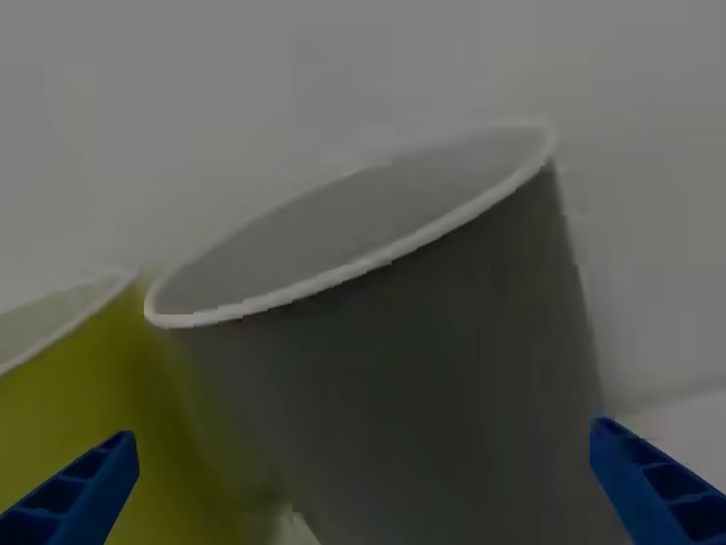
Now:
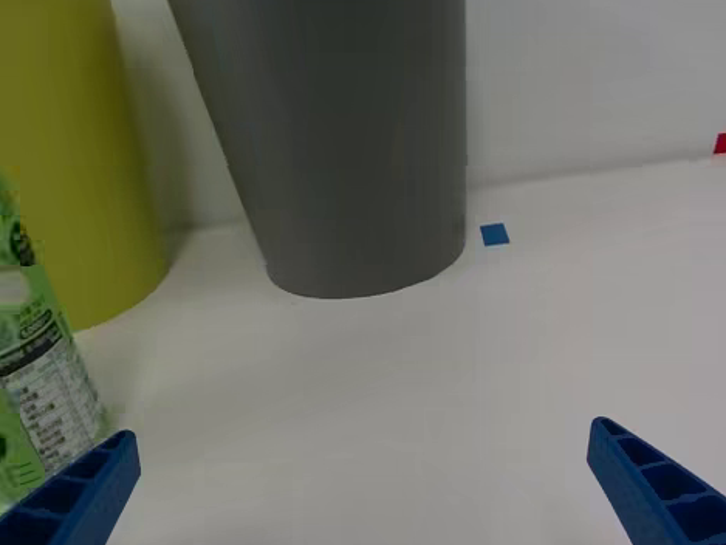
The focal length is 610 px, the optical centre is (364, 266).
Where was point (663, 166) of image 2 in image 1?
out of view
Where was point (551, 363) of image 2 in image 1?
out of view
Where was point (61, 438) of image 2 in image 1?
out of view
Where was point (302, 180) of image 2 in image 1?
out of view
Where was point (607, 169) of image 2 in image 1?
out of view
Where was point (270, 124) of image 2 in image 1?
[328, 496]
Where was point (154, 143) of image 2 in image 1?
[217, 414]
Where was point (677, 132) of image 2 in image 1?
out of view
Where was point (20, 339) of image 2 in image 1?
out of view
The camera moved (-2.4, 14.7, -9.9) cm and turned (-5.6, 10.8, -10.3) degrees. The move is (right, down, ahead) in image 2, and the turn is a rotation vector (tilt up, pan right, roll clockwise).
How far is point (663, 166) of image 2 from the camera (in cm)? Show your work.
Same point in image 1: out of view, so can't triangulate
Estimated depth ≈ 53.5 cm
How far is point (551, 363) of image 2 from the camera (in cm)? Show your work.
Same point in image 1: out of view, so can't triangulate
Estimated depth ≈ 31.5 cm
